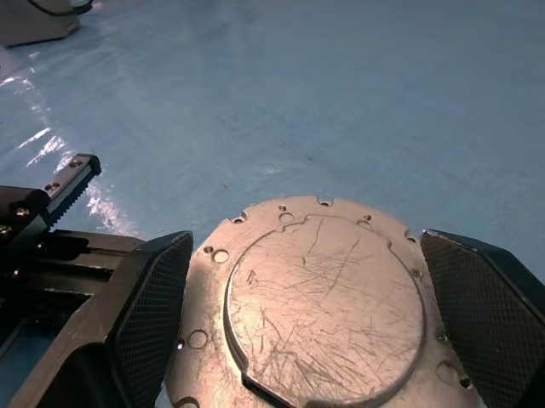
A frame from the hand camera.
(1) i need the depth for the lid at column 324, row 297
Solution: 8.9 centimetres
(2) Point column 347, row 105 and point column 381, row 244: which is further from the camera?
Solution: point column 347, row 105
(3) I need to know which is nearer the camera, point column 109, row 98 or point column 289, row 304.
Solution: point column 289, row 304
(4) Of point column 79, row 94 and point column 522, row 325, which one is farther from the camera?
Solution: point column 79, row 94
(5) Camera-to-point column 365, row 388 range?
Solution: 7.3 centimetres
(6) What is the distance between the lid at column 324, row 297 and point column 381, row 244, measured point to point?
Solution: 2.5 centimetres
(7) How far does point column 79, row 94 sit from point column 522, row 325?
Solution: 44.1 centimetres
